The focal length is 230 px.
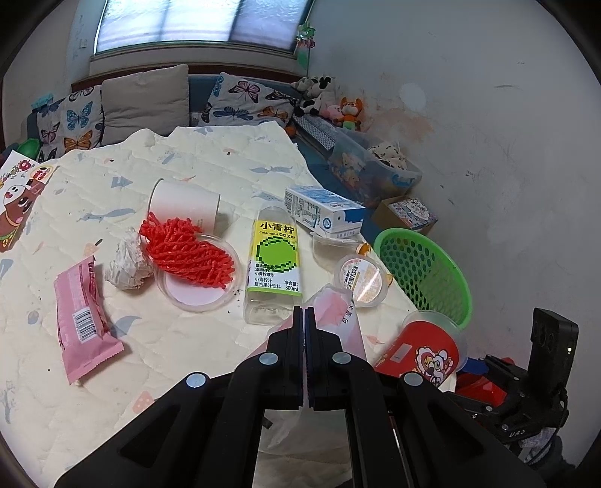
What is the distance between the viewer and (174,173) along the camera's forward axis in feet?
1.147

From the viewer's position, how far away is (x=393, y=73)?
951 mm

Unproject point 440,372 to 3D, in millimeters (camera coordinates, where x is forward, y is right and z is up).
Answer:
(158, 124, -104)

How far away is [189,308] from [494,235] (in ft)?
3.515

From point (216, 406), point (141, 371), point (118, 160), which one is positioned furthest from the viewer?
point (118, 160)

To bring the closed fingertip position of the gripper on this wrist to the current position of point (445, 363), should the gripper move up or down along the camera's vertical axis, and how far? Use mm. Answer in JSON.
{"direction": "down", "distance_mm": 63}

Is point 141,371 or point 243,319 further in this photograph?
point 243,319

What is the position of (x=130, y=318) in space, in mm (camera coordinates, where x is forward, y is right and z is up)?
(180, -169, -63)

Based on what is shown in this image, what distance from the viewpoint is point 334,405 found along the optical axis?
64 mm

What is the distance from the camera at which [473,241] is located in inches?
32.05

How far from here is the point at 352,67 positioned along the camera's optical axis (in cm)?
118.1

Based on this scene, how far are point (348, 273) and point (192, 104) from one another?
1551 millimetres

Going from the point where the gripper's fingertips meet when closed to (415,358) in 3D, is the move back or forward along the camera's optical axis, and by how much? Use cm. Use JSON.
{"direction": "forward", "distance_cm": 3.6}

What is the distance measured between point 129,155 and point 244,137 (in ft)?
0.906

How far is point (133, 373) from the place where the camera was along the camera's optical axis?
5.78 inches

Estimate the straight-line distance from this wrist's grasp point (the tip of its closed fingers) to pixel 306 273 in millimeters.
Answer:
156

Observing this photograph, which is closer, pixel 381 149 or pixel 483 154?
pixel 483 154

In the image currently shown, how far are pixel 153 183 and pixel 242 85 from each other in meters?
1.304

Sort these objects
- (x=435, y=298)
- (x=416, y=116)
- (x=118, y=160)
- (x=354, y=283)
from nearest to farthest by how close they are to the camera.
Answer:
1. (x=354, y=283)
2. (x=118, y=160)
3. (x=435, y=298)
4. (x=416, y=116)

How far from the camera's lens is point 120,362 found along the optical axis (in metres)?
0.148

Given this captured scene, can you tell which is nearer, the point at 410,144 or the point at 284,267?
the point at 284,267

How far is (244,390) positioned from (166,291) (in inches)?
7.71

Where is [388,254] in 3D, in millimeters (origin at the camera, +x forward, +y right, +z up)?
(527, 213, 2)

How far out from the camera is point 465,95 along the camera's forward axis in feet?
2.130

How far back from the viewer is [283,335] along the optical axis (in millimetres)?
95

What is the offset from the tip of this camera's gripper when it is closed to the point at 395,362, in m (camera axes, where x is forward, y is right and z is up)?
(0.043, 0.083, -0.058)

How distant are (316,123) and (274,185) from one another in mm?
1215
